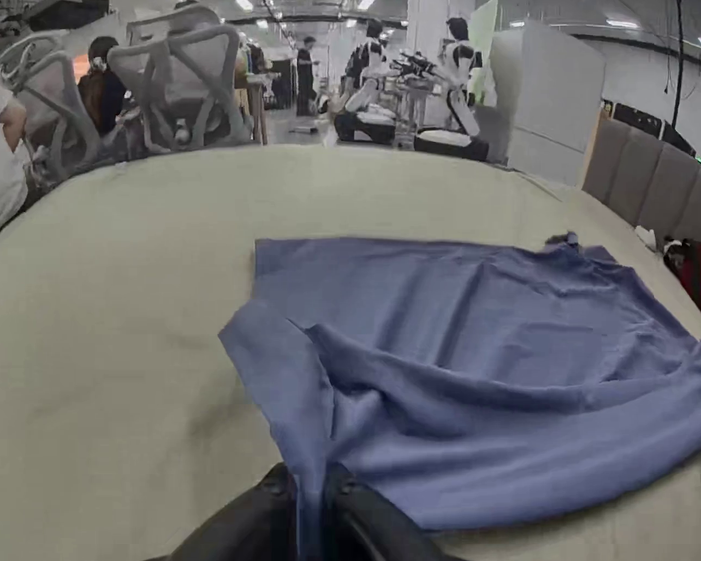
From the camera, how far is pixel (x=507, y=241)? 46.7 centimetres
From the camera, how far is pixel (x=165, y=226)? 41.6 centimetres
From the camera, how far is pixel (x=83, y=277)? 30.0 centimetres
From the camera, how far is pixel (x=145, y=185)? 60.5 centimetres
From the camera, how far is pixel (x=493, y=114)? 307.8 centimetres
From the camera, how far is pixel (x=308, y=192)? 54.5 centimetres
